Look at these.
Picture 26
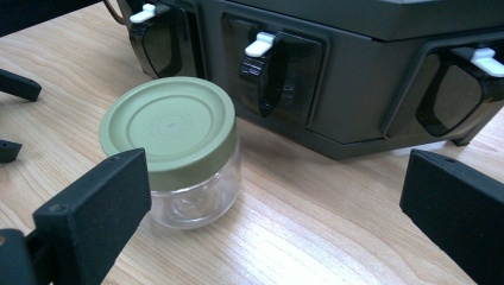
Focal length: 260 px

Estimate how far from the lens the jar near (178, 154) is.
14 centimetres
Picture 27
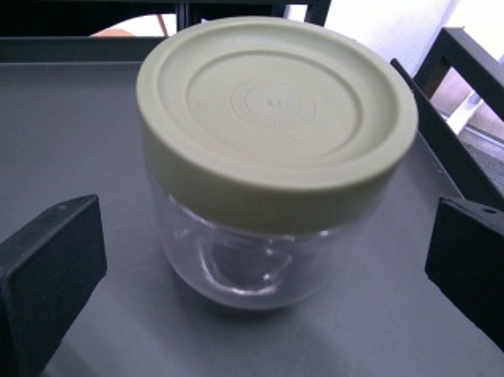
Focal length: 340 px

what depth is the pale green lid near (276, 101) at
10 centimetres
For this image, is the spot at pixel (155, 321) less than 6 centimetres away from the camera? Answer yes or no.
no
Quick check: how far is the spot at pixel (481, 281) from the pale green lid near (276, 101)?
7 centimetres
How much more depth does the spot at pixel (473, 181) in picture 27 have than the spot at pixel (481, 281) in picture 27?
11 centimetres
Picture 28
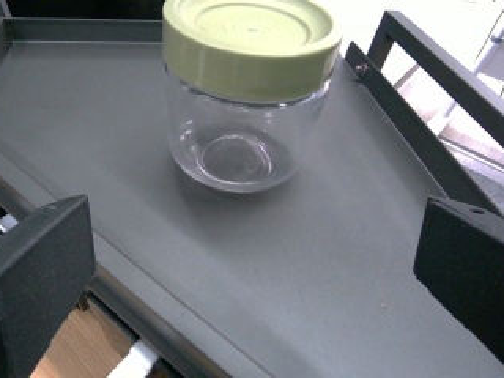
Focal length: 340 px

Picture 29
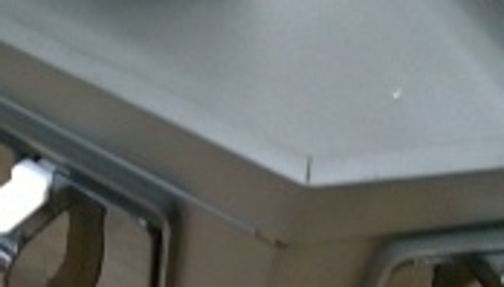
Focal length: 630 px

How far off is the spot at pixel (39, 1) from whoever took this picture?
21 centimetres
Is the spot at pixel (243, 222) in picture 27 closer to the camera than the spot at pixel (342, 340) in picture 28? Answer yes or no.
yes
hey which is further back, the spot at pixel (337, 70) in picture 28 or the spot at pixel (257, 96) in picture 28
the spot at pixel (337, 70) in picture 28
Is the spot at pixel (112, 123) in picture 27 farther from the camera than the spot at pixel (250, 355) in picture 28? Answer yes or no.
yes
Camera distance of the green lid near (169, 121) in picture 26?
16 centimetres
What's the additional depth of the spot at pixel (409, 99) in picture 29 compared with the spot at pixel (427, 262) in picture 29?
4 centimetres
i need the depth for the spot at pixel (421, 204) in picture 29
15 centimetres
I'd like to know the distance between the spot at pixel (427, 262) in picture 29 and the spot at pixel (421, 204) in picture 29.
2 centimetres
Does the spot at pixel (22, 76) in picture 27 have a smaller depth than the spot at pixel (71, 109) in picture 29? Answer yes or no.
no
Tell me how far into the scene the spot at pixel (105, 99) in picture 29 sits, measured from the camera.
15 centimetres
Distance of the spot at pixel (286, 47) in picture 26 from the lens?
17 centimetres
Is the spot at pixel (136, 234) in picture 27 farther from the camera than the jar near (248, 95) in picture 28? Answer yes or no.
yes
